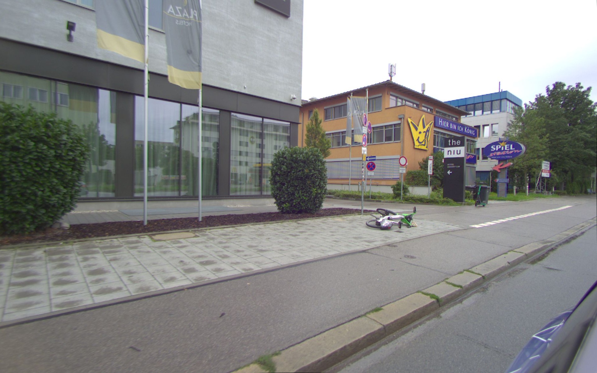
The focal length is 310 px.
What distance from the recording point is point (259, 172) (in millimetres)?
14896

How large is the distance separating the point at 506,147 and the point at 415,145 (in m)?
7.13

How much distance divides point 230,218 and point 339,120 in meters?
26.7

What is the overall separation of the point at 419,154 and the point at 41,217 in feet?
94.8

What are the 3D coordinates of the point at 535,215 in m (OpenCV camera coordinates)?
(10.10, 1.33, 12.95)

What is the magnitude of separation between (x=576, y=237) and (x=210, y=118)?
13.1 meters

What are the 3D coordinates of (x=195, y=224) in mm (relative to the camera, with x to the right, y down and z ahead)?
(-2305, 921, 7149)

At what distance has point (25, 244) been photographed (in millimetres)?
5052

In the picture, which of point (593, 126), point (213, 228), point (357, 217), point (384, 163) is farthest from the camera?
point (593, 126)

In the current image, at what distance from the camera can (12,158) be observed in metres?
5.26

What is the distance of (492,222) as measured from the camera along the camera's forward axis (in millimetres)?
10657

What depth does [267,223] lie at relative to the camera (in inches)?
311

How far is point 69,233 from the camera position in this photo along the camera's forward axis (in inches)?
227

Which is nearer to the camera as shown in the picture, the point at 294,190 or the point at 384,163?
the point at 294,190

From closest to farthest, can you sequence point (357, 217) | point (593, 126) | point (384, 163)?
1. point (357, 217)
2. point (384, 163)
3. point (593, 126)

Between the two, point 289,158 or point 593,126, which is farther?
point 593,126

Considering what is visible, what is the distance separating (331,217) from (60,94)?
368 inches

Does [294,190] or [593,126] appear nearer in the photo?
[294,190]

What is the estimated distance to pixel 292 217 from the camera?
8.96 meters

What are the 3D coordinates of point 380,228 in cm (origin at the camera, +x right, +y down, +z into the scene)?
(224, 115, 803)

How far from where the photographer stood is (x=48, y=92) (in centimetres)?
964

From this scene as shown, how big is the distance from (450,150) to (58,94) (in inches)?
709

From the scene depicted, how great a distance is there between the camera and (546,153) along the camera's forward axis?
35003 mm
